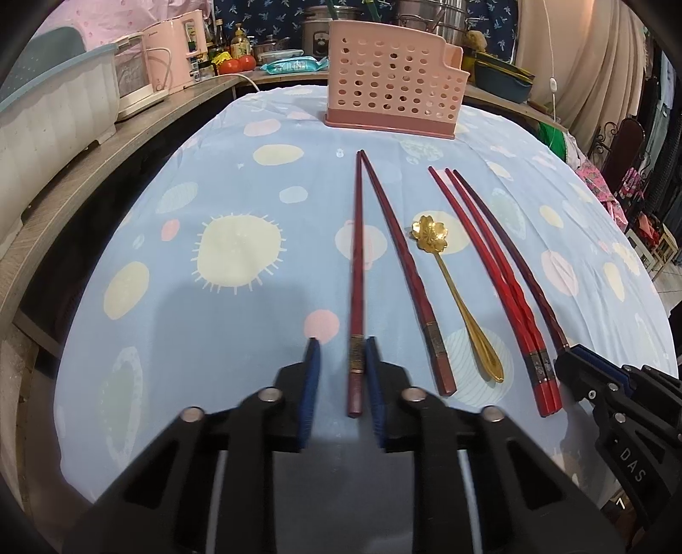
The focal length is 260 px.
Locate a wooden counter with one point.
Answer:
[85, 170]

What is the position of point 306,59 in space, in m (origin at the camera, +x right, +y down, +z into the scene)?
(-0.103, -0.642, 0.573)

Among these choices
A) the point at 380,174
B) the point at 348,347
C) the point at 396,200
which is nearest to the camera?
the point at 348,347

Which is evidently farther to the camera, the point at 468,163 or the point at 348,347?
the point at 468,163

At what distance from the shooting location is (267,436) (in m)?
0.06

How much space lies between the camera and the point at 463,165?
25.4cm

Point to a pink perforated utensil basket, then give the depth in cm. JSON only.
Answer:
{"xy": [390, 76], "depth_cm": 24.9}

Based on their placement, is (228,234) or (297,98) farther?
(297,98)

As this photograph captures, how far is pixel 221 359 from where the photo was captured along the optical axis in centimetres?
12.0

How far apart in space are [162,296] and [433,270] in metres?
0.18

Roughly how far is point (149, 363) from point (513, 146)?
0.53 meters

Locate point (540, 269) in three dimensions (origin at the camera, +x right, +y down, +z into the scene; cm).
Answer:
(16.1, -0.5, 16.7)

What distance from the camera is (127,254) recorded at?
162 millimetres

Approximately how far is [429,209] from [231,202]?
0.16 m

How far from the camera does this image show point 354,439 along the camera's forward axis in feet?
0.33

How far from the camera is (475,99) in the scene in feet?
1.95

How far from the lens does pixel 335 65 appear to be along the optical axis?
238mm

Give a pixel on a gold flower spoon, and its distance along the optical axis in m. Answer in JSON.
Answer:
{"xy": [452, 289], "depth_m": 0.153}

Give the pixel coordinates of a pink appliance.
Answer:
(170, 64)

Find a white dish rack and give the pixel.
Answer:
[47, 111]

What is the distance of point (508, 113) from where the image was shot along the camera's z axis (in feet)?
2.06

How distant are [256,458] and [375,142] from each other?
1.000 ft
